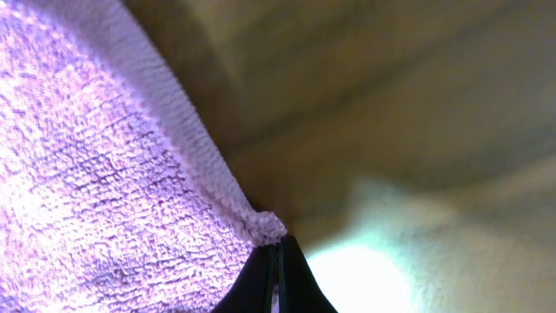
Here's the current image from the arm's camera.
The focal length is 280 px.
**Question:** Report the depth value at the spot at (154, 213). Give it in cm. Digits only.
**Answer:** 9.7

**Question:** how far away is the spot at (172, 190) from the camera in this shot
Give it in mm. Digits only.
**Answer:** 93

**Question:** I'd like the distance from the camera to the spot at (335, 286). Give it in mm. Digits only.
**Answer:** 98

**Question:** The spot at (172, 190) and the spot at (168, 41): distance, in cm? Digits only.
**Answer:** 4.7

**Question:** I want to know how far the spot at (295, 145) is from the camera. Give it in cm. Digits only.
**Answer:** 8.6

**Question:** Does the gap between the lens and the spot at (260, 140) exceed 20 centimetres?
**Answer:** no

